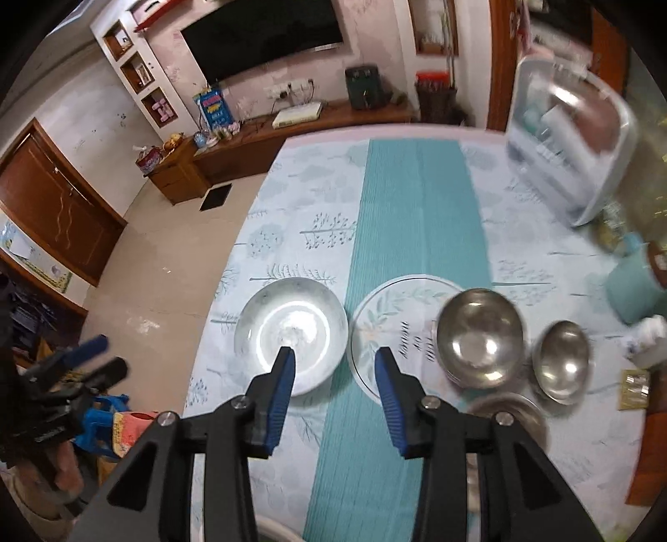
From the viewpoint of this photo, the round placemat @ (400, 321) is thirty-five centimetres away.
The distance from the camera to the teal runner @ (417, 234) comes out to forty-one centimetres.
The actual distance between the round placemat @ (400, 321) and pixel (119, 287) is close to two hundred fifty-six centimetres.
The estimated distance from the TV cabinet @ (259, 154) to pixel (149, 256) is one hundred thirty centimetres.
Straight-line distance, pixel (443, 219) to the teal runner @ (417, 234): six centimetres.
The camera sees pixel (409, 110) at a depth of one hundred thirty-one centimetres.
